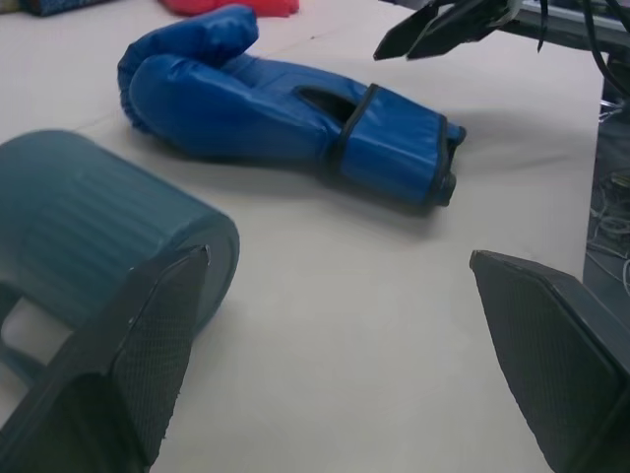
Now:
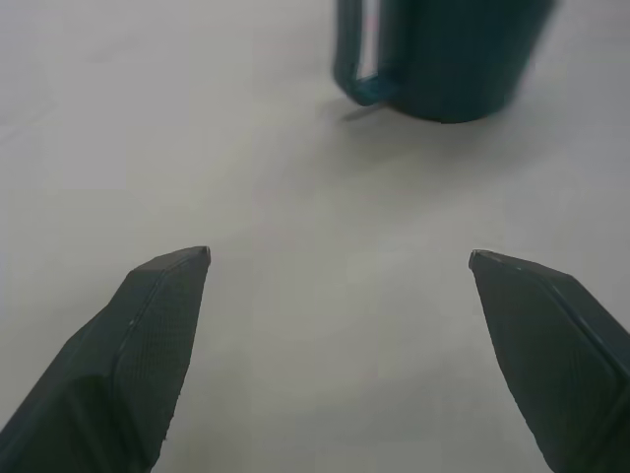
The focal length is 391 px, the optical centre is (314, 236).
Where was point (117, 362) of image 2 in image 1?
on the gripper
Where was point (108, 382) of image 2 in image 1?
on the gripper
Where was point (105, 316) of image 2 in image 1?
on the gripper
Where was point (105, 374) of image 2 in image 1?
on the gripper
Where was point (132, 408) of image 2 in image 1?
on the gripper
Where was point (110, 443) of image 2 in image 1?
on the gripper
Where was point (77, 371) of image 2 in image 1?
on the gripper
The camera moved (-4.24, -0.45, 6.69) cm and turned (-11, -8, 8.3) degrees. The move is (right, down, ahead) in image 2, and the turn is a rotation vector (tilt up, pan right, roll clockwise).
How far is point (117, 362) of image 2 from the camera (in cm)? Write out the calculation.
Match in image 1: it moves with the camera, so can't triangulate
Depth by eye ≈ 5.8 cm
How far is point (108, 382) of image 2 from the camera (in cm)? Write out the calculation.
Match in image 1: it moves with the camera, so can't triangulate
Depth by eye ≈ 5.6 cm
